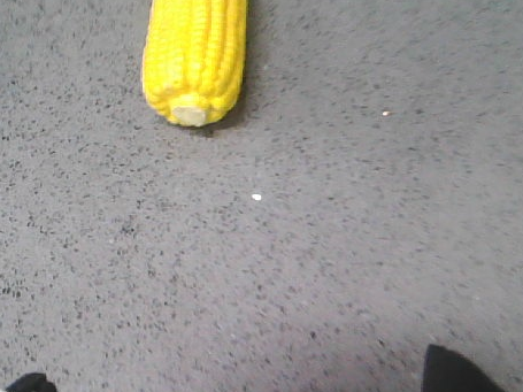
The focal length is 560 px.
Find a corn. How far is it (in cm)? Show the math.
Pixel: (194, 47)
Endpoints: (143, 59), (244, 59)
Apparent size = 244 − 143 = 101 px
True size ≈ 5.1 cm
Distance = focal length × true size ÷ apparent size = 560 × 5.1 ÷ 101 = 28.3 cm
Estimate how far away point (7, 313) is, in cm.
27.1
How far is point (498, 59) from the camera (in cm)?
32.5
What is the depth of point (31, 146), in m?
0.305
